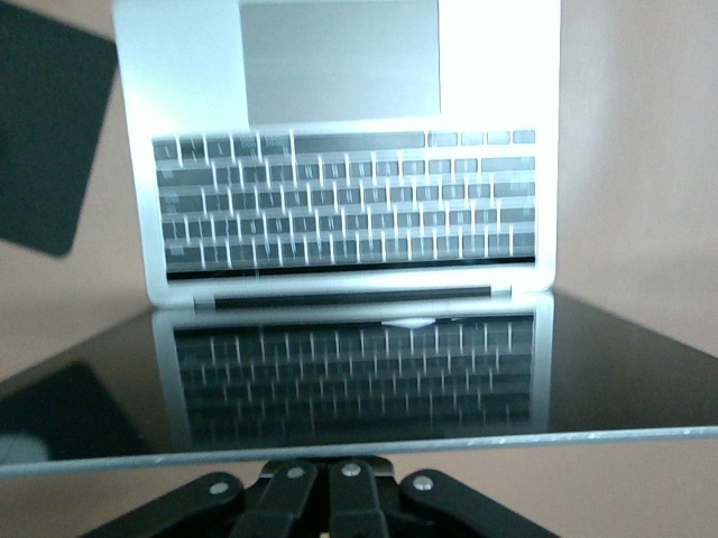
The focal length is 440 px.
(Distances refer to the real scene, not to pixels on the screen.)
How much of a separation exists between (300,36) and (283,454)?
0.871 ft

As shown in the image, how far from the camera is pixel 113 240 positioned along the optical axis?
31.7 cm

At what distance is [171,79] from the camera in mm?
296

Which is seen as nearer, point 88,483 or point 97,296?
point 97,296

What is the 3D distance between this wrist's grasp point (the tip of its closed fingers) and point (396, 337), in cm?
10.1

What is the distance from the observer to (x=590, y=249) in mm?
325

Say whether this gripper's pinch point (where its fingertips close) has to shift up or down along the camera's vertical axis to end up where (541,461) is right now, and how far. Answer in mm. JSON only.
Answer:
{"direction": "down", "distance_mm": 90}

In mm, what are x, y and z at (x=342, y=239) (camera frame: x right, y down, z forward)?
(-14, -25, 315)

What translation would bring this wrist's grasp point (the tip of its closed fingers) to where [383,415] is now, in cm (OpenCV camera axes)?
(1.9, -0.4, 1.6)

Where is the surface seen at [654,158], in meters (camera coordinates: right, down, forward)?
(0.214, -0.085, 0.316)

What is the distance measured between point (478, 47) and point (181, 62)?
20.4 cm

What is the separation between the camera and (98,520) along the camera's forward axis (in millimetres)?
349

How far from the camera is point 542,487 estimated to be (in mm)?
354

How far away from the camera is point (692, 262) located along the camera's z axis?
0.33 meters

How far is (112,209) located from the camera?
313 millimetres

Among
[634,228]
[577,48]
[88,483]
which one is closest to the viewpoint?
[577,48]

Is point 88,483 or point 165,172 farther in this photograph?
point 88,483

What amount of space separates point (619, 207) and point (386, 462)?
0.28m

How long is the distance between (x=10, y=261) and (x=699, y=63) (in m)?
0.52

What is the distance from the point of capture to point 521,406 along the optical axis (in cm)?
18.1

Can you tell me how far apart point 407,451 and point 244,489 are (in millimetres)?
67

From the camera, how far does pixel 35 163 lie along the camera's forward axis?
30.7 centimetres

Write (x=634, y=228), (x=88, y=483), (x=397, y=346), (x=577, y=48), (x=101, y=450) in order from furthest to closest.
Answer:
(x=88, y=483)
(x=634, y=228)
(x=577, y=48)
(x=397, y=346)
(x=101, y=450)

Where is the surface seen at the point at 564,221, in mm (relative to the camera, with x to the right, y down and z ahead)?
(150, -39, 322)

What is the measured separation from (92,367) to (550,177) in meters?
0.32

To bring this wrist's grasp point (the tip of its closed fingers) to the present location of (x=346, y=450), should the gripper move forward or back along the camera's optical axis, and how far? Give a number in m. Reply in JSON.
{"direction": "back", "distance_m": 0.033}
